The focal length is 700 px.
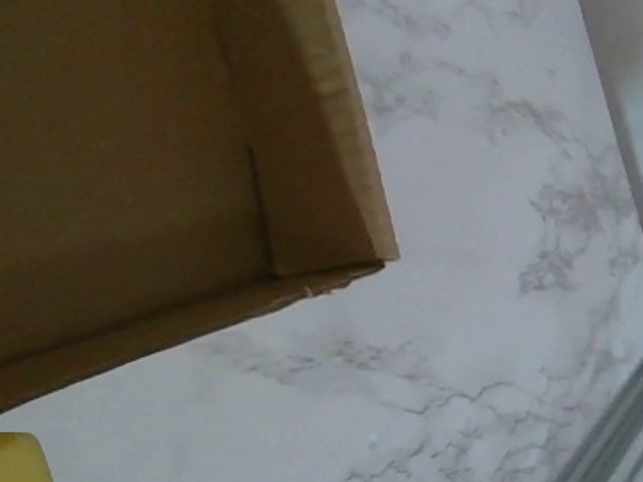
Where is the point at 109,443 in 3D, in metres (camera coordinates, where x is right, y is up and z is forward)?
(-0.061, -0.059, 0.206)

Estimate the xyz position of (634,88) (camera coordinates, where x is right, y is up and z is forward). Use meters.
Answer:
(0.243, 0.119, 0.520)

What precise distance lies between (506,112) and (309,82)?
192 mm

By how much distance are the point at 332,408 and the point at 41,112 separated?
0.468 ft

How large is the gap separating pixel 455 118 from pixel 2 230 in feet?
0.736

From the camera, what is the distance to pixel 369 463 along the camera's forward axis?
0.899ft

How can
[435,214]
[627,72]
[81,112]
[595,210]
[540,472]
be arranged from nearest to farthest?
1. [81,112]
2. [435,214]
3. [540,472]
4. [595,210]
5. [627,72]

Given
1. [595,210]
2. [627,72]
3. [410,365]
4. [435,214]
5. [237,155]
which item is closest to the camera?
[237,155]

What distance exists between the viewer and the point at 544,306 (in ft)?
1.258

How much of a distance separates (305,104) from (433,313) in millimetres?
127

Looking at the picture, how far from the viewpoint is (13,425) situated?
0.625ft

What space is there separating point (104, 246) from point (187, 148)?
4.6 centimetres

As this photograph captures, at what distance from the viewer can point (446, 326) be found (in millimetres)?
320

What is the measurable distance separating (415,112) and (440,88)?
0.090ft

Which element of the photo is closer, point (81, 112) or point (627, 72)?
point (81, 112)

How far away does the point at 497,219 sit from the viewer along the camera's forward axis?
363mm

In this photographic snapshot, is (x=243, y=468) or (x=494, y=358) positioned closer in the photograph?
(x=243, y=468)

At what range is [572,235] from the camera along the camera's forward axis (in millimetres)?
418

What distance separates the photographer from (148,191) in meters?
0.227

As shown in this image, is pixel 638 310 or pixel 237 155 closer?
pixel 237 155

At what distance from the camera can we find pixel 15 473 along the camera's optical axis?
0.297ft

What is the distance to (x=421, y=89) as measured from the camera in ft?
1.095

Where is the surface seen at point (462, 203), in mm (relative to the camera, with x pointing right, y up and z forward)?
(70, 19, 343)
